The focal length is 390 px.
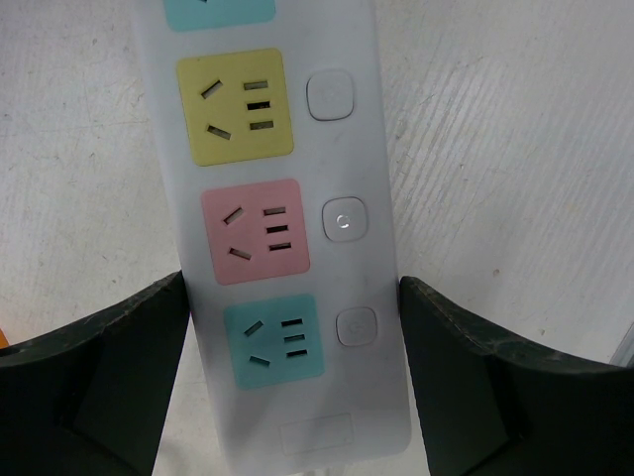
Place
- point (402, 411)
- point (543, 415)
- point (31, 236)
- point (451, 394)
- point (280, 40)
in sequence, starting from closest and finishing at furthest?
point (543, 415)
point (451, 394)
point (280, 40)
point (402, 411)
point (31, 236)

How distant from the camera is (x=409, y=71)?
0.510 ft

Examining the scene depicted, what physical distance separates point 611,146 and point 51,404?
0.206 m

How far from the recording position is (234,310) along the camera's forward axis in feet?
0.457

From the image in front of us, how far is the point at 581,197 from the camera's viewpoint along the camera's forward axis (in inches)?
6.47

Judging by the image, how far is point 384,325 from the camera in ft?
0.478

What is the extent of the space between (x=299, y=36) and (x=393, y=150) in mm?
61

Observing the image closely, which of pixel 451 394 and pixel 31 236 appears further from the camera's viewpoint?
pixel 31 236

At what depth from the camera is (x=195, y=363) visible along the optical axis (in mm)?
188

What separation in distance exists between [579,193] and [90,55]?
0.697 feet

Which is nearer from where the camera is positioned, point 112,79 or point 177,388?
point 112,79

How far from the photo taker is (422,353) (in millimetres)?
119

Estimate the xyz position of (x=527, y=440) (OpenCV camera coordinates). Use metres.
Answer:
(0.036, 0.033, 0.063)

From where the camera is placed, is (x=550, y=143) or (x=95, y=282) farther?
(x=95, y=282)

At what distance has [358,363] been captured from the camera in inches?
5.81

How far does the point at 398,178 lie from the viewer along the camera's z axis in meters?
0.165

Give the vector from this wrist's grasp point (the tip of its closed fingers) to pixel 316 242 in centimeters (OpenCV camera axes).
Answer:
(0.8, -1.6, -1.2)

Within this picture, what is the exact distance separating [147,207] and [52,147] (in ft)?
0.157

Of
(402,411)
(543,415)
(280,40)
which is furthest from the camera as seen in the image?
(402,411)

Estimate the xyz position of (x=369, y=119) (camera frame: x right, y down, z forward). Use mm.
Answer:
(20, -41, 130)

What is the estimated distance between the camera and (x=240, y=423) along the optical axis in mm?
149

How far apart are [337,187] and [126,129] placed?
0.318 ft

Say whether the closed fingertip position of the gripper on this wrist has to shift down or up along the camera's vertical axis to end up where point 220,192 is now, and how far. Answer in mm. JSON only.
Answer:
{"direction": "up", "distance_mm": 33}

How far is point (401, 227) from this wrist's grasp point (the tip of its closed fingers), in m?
0.055

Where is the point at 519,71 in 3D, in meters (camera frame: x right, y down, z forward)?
(0.084, -0.068, 0.154)

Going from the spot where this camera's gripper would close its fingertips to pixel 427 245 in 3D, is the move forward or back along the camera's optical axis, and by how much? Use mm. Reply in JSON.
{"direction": "forward", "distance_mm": 22}

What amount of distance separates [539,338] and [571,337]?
1.5cm
